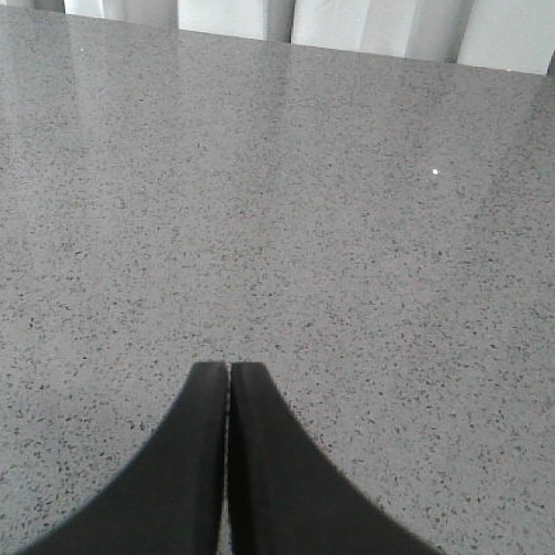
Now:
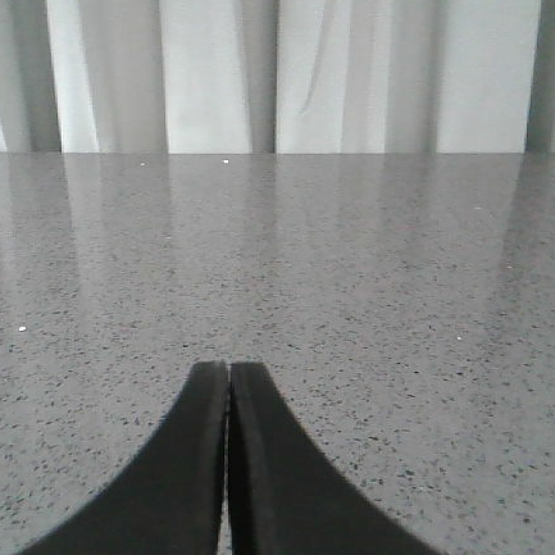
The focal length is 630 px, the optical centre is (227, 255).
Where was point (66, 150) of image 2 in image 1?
[69, 11]
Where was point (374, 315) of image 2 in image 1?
[356, 314]
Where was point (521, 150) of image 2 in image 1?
[543, 72]
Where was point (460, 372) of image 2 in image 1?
[417, 395]
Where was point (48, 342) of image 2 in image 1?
[63, 319]
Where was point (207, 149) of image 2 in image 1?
[219, 27]
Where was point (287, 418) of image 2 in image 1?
on the gripper
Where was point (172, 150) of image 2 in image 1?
[182, 25]
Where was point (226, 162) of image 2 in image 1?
[237, 53]
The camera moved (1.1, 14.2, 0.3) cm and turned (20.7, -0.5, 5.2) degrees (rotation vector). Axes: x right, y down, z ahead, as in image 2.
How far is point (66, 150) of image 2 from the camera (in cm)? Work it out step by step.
Match in image 1: (69, 11)
Lens distortion: small
Corrected for the turn = (69, 11) rotated by (-20.7, 0.5, -5.2) degrees = (75, 264)
Parallax in y = 264 − 150 = 114 px
Pixels from centre = 264 − 255 = 9 px
Depth = (focal length × move down − pixels from centre × move ahead) ÷ parallax = (630 × 14.2 − 9 × 0.3) ÷ 114 = (8946 − 2.7) ÷ 114 = 8943.3 ÷ 114 = 78.4 cm
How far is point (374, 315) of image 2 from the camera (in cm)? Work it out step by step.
Match in image 1: (356, 314)
Lens distortion: small
Corrected for the turn = (356, 314) rotated by (-20.7, 0.5, -5.2) degrees = (392, 549)
Parallax in y = 549 − 315 = 234 px
Pixels from centre = 549 − 255 = 294 px
Depth = (focal length × move down − pixels from centre × move ahead) ÷ parallax = (630 × 14.2 − 294 × 0.3) ÷ 234 = (8946 − 88.2) ÷ 234 = 8857.8 ÷ 234 = 37.9 cm
